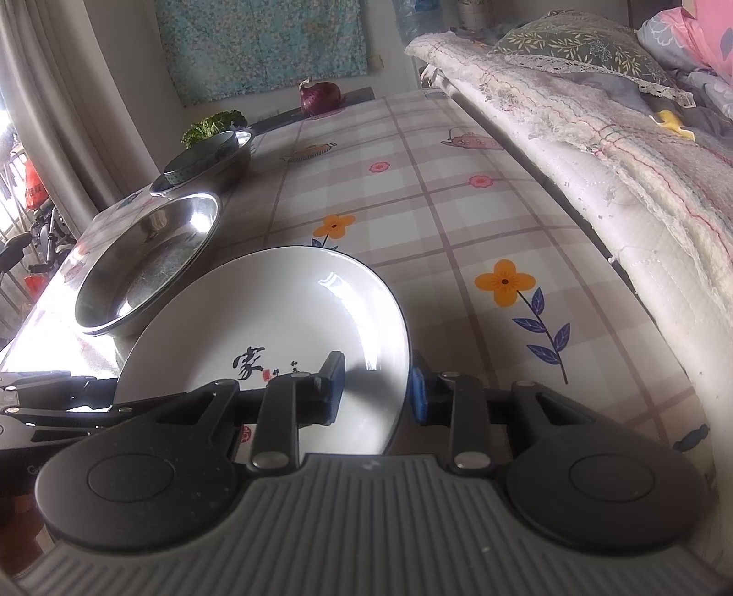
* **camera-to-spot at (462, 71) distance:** 426 mm.
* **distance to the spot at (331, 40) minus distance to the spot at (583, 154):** 1461 mm.
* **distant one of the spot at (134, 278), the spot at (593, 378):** The spot at (134, 278).
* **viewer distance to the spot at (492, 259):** 211 mm.
